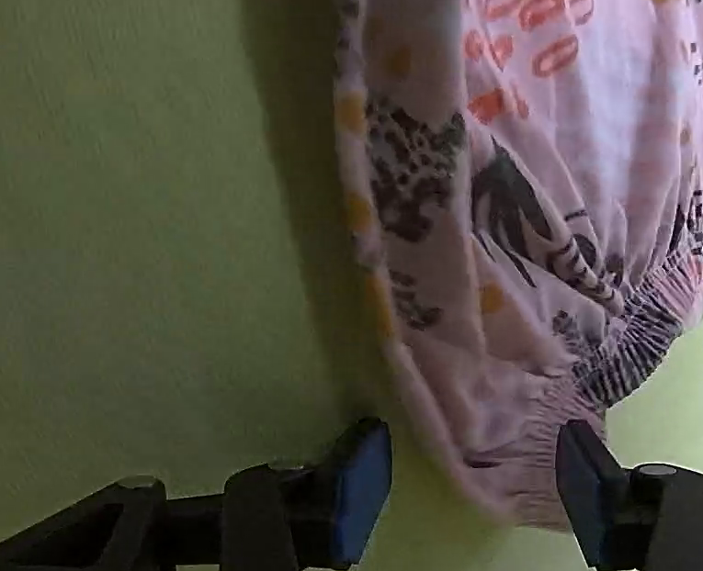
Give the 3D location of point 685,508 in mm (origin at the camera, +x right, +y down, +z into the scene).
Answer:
(43, 29, 80)

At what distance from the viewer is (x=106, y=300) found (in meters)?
0.141

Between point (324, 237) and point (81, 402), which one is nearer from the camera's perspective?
point (81, 402)

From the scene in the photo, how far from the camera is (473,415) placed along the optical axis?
184mm

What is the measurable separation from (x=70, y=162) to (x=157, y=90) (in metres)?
0.025

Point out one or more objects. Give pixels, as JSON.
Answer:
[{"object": "gathered elastic", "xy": [571, 397]}]

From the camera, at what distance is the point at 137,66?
5.47 inches

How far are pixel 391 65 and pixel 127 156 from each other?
0.066m

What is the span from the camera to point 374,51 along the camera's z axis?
0.530 ft

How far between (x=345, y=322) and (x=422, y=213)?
3.6 cm

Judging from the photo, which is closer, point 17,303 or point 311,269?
point 17,303

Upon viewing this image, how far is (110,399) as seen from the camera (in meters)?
0.143

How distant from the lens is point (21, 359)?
12.9cm

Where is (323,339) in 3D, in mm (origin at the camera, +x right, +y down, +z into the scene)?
(-7, 14, 178)

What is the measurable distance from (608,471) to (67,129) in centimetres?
12.0

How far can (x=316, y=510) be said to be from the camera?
0.315 feet

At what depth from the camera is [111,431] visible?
143 mm
